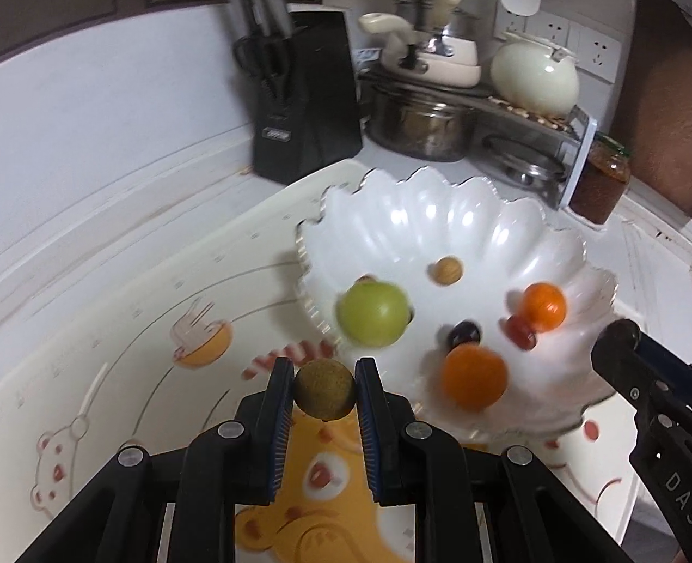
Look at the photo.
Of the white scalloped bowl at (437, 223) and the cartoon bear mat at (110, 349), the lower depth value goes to the cartoon bear mat.
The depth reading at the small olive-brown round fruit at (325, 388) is 4 inches.
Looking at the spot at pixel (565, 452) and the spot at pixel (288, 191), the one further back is the spot at pixel (288, 191).
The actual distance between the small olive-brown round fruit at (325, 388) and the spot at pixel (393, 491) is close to 2 inches.
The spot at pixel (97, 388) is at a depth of 8 inches.
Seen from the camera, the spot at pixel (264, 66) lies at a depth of 12 inches.
